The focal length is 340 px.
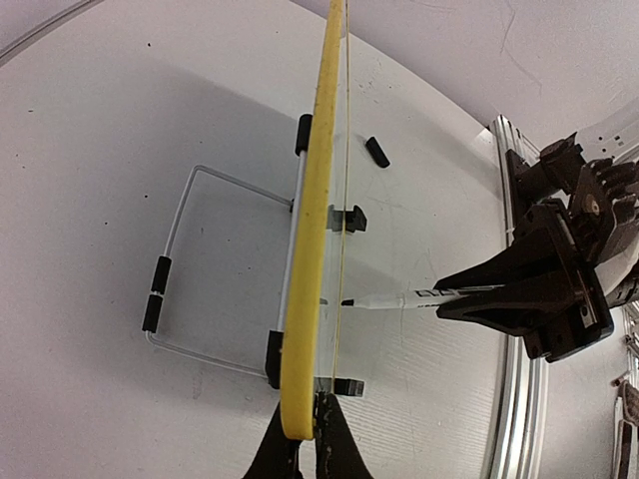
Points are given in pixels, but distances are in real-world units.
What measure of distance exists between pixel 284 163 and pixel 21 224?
259 mm

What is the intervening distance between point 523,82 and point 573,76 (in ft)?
0.370

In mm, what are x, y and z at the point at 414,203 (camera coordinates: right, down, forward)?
(127, -37, 401)

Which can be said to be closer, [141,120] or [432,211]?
[141,120]

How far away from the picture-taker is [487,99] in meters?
0.600

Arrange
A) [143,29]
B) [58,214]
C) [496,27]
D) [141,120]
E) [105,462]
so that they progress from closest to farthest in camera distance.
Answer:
[105,462], [58,214], [141,120], [143,29], [496,27]

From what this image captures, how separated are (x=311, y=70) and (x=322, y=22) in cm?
17.3

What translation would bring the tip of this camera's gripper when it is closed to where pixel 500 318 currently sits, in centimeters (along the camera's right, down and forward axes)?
(12.3, 0.4, 10.0)

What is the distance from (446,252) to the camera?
0.388 metres

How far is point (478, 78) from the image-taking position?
0.570m

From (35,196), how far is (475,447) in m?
0.493

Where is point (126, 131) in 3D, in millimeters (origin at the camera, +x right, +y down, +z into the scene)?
(-179, -99, 286)

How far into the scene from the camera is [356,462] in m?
0.061

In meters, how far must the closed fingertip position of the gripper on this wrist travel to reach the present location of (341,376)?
0.191

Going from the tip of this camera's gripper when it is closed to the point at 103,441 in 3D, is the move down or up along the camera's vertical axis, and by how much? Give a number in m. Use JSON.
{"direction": "down", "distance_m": 0.093}

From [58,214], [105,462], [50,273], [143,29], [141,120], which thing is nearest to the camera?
[105,462]

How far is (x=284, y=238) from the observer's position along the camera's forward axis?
0.306 meters

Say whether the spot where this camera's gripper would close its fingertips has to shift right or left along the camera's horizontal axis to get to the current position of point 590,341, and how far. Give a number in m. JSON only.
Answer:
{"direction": "right", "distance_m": 0.166}

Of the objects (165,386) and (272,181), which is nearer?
(165,386)

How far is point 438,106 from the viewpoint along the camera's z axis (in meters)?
0.551

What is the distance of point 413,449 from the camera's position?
0.860 feet

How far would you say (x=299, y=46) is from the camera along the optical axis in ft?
1.511

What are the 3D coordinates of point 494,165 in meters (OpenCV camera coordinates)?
(0.334, -0.124, 0.548)

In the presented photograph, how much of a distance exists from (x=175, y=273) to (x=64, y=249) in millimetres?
95

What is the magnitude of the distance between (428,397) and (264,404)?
16.5 cm

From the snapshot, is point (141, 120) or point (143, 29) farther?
point (143, 29)

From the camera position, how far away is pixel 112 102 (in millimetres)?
292
